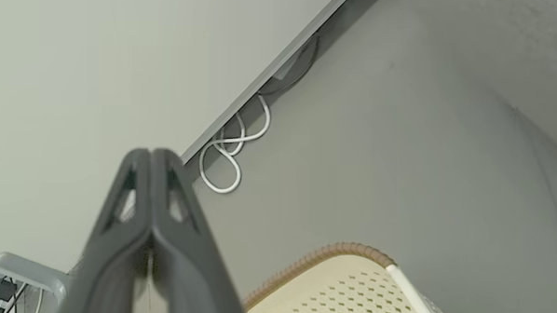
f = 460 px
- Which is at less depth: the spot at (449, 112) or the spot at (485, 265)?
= spot at (485, 265)
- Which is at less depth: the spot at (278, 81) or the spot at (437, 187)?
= spot at (437, 187)
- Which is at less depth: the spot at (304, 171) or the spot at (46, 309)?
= spot at (304, 171)
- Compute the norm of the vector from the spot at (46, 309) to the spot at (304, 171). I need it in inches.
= 34.9
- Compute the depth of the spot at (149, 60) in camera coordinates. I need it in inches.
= 28.9
